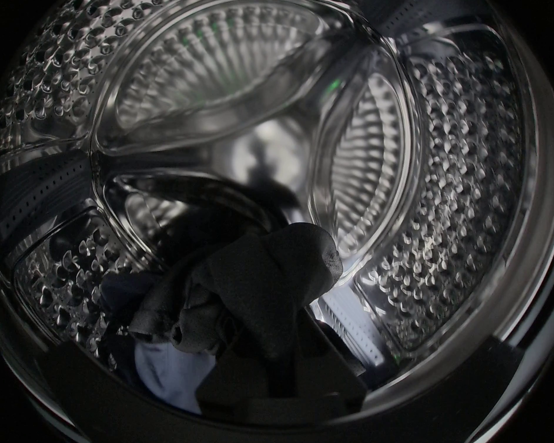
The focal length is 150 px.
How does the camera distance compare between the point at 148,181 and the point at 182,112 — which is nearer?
the point at 182,112

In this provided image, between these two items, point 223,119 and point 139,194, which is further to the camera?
point 139,194

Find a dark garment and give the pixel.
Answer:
(272, 277)

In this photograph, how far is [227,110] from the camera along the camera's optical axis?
12.1cm

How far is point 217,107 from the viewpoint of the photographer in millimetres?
119

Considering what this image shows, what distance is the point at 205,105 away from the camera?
117mm

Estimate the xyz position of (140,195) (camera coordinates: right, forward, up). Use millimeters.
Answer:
(-186, 163, 34)

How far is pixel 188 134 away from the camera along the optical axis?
12.9 centimetres

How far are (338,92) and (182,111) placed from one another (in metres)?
0.166

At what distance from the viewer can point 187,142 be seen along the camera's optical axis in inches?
5.20

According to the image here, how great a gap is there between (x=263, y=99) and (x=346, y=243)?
0.239 metres

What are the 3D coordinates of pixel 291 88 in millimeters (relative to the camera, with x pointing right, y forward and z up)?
(14, 117, 128)

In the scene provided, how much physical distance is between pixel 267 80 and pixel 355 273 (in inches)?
12.46

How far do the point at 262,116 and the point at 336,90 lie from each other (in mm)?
88

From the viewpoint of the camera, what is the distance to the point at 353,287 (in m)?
0.253

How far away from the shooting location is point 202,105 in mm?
116

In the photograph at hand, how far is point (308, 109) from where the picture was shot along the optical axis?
0.128m
